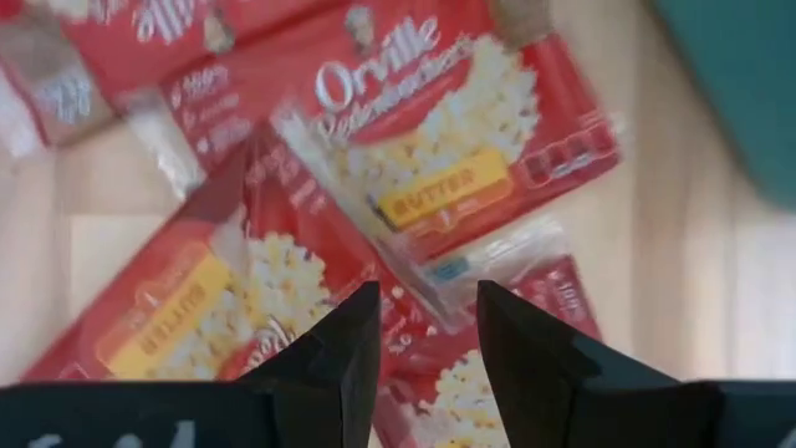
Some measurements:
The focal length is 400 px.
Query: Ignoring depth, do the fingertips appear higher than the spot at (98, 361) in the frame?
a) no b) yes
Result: b
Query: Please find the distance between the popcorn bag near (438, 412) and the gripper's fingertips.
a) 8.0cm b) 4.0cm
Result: a
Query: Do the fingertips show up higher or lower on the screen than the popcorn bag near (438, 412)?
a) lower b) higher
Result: b
